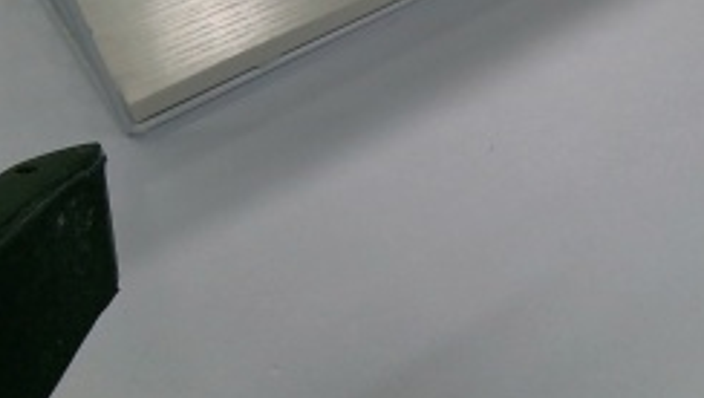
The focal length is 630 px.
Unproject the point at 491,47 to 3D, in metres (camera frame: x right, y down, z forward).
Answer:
(0.055, -0.060, 0.243)

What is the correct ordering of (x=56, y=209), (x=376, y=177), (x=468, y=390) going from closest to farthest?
(x=56, y=209) → (x=468, y=390) → (x=376, y=177)

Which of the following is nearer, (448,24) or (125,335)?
(125,335)

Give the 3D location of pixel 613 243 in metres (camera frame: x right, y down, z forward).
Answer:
(0.079, 0.013, 0.190)

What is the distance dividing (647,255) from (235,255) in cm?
12.4

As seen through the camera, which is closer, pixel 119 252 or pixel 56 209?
pixel 56 209

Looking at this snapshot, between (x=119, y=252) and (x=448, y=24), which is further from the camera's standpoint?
(x=448, y=24)

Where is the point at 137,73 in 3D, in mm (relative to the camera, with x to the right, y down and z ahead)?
(-78, -46, 224)

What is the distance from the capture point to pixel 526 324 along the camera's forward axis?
17.8cm

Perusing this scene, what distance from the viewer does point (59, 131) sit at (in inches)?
8.97

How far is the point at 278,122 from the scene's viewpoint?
226mm

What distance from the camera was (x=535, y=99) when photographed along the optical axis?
0.226m

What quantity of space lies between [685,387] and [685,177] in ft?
0.233

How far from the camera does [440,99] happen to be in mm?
228

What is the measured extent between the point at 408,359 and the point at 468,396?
18mm

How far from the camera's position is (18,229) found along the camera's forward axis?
0.071 m

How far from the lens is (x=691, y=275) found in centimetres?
18.3

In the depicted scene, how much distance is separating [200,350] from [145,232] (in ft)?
0.150

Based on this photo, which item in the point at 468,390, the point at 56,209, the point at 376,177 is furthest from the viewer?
the point at 376,177

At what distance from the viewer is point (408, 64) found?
9.44 inches

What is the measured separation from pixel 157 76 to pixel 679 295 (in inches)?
7.22

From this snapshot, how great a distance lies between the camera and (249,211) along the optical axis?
0.671 feet

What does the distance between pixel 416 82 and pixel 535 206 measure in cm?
6.7
